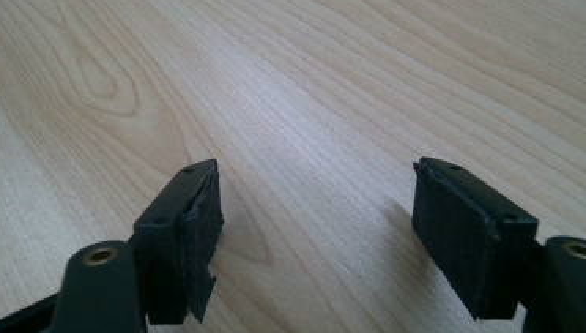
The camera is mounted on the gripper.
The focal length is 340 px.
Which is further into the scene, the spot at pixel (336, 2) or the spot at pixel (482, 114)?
the spot at pixel (336, 2)
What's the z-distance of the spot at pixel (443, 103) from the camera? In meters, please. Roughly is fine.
0.13m
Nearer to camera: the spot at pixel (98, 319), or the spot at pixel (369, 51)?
the spot at pixel (98, 319)
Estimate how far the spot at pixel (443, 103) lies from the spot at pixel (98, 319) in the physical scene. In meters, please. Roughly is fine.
0.13m
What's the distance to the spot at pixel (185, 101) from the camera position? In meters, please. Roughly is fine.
0.13m
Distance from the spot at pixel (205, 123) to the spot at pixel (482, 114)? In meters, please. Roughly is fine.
0.11m
